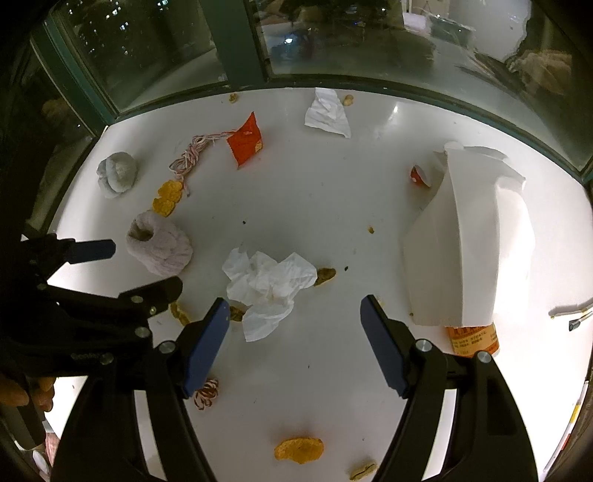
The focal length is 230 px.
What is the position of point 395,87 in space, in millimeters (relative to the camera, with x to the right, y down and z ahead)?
(165, -258, 277)

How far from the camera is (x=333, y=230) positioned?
20.9cm

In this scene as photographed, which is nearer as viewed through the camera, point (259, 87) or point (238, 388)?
point (238, 388)

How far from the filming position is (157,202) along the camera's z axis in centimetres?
24.8

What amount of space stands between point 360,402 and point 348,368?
33 millimetres

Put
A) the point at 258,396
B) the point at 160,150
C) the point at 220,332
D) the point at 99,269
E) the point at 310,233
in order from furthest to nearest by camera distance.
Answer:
1. the point at 160,150
2. the point at 99,269
3. the point at 310,233
4. the point at 258,396
5. the point at 220,332

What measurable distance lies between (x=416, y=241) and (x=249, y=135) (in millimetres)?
209

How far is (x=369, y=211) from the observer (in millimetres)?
212

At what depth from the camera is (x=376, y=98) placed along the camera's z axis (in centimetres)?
28.5

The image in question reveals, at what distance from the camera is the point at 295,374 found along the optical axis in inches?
6.43

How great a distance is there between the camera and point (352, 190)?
8.79 inches

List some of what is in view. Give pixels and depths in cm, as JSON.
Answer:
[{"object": "crumpled tissue", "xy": [267, 289], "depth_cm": 17.8}]

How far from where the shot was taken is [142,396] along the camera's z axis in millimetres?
163

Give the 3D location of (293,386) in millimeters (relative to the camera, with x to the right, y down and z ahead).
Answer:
(-1, 114, 159)

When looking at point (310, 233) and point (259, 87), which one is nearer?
point (310, 233)

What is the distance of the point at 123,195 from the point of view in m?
0.282

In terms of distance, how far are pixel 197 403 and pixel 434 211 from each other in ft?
0.856
